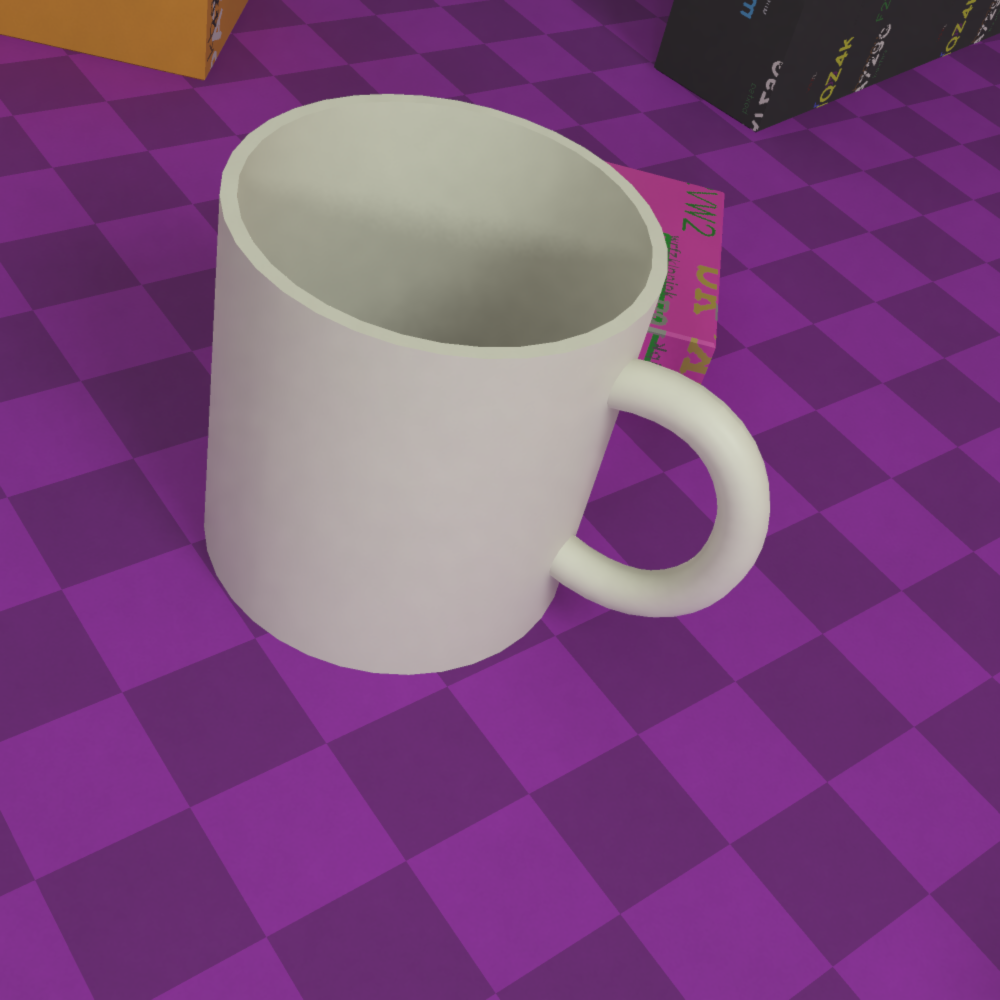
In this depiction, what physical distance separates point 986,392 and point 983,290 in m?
0.057

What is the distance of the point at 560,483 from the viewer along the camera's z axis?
0.807ft

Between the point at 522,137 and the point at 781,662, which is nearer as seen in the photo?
the point at 522,137

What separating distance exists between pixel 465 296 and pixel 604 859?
130 millimetres

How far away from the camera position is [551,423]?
229 millimetres

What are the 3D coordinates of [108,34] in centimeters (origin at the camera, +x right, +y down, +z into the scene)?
(-12.6, -15.0, 41.3)

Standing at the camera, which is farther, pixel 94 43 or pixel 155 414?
pixel 94 43

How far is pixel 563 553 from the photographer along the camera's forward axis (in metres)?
0.270

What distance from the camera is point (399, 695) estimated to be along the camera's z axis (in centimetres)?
26.8

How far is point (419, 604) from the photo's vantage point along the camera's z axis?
25.5 cm

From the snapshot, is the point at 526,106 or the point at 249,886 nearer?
the point at 249,886

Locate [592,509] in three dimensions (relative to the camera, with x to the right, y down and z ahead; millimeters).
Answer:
(23, 2, 318)

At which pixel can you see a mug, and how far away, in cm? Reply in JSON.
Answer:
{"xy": [423, 443], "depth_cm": 22.3}

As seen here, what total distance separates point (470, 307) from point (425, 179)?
0.034 meters

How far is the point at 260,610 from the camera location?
270 millimetres

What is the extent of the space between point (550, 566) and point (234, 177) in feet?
0.331

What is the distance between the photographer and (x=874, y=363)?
0.385 metres

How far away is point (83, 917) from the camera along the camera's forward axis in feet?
0.730
